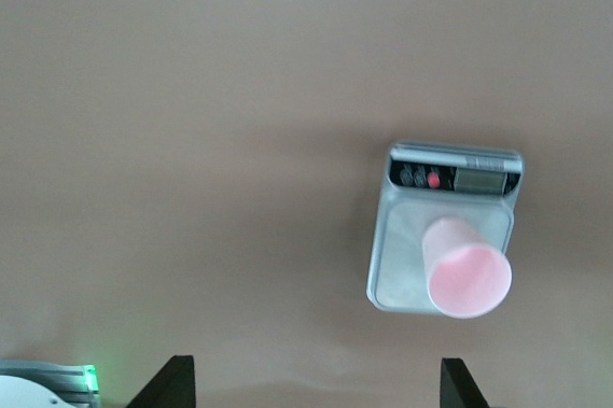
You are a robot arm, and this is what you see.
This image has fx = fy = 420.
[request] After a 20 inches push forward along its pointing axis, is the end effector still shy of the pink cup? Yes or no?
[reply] No.
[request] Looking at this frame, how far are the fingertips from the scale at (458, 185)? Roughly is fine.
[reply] 13 inches.
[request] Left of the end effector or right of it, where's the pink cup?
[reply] Right.
